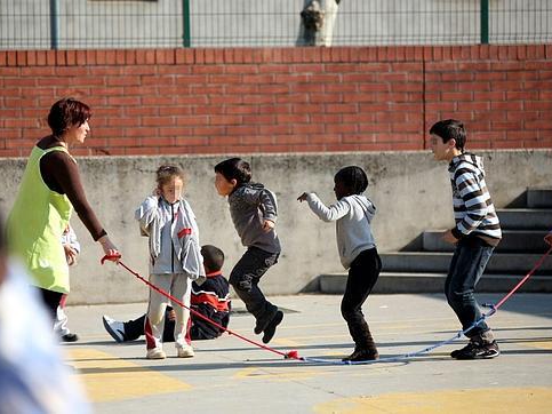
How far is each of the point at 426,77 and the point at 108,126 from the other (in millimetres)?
4085

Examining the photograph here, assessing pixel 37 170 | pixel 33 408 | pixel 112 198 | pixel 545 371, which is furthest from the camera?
pixel 112 198

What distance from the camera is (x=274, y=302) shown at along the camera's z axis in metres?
27.1

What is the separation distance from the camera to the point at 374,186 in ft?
94.5

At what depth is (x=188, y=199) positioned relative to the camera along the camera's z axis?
27.7 m

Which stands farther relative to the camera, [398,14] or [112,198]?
[398,14]

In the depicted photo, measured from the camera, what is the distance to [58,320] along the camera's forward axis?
830 inches

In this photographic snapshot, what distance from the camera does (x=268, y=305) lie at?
788 inches

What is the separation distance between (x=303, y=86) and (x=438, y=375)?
43.1 ft

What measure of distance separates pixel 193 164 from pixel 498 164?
155 inches

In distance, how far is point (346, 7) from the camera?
40.7m

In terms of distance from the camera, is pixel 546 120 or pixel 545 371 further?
pixel 546 120

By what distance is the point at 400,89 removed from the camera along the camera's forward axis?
30108 mm

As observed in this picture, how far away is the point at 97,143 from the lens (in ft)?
94.7

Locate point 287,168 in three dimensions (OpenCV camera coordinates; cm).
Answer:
(13, -43, 2813)

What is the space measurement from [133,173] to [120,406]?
12.6 m

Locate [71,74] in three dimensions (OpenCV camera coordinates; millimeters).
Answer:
(-2361, -1524, 28761)

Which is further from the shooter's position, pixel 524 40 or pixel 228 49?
pixel 524 40

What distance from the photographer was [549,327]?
2169 cm

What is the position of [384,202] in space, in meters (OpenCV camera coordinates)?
(1.26, -0.05, 28.89)

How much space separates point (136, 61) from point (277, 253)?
8858 millimetres

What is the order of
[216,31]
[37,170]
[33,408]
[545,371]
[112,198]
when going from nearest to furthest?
[33,408] < [37,170] < [545,371] < [112,198] < [216,31]

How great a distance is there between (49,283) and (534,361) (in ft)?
16.9
